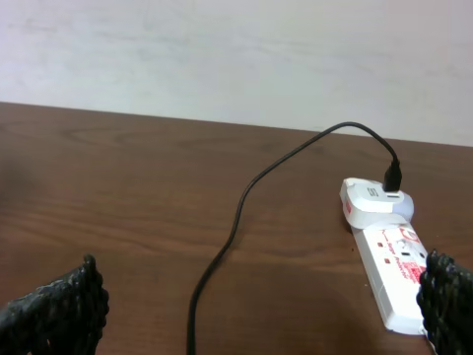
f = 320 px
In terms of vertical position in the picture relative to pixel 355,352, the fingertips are further up.
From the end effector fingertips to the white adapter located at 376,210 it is 11 inches.
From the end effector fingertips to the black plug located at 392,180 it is 11 inches.
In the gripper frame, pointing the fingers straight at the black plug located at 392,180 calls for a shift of 6 inches right and 3 inches down.
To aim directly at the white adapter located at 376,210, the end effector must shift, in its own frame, down.
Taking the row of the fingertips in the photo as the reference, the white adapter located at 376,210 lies above it.
